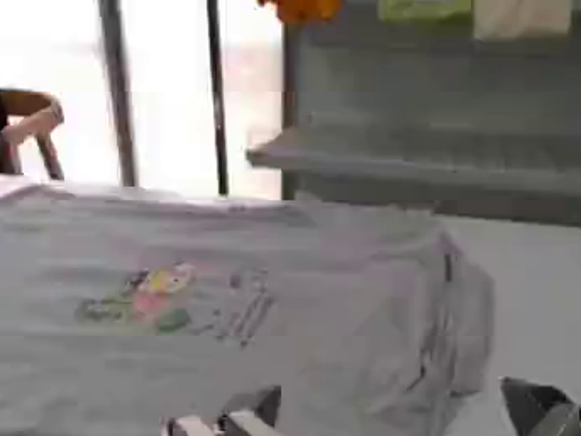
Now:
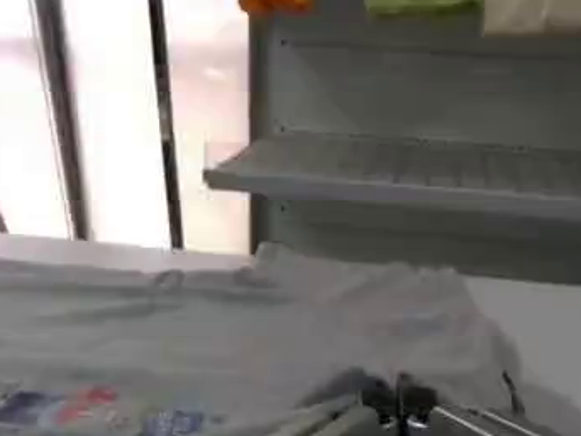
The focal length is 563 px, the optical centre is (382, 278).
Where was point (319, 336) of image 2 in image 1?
[338, 242]
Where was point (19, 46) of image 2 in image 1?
[91, 50]
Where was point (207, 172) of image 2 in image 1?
[248, 152]
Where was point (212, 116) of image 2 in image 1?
[253, 110]
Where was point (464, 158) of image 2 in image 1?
[464, 144]
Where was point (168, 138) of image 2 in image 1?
[220, 128]
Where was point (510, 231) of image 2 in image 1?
[506, 209]
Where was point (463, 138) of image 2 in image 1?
[465, 127]
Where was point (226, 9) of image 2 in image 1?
[262, 16]
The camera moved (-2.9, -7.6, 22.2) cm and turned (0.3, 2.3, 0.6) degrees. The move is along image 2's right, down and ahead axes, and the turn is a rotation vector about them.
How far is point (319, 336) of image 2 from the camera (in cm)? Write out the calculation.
In image 1: (338, 242)
Lens distortion: small
With the camera's turn undone = (338, 242) rotated by (-0.3, -2.3, -0.6) degrees = (315, 245)
Parallax in y = 245 - 336 = -91 px
Pixels from centre = 245 - 278 = -33 px
Depth = (focal length * move down - pixels from centre * move ahead) / parallax = (563 * (-7.6) - (-33) * 22.2) / (-91) = (-4278.8 - (-732.6)) / (-91) = -3546.2 / (-91) = 39.0 cm
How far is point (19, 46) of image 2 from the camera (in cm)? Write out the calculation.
In image 1: (91, 50)
Lens distortion: too large to triangulate
Depth ~ 165.5 cm
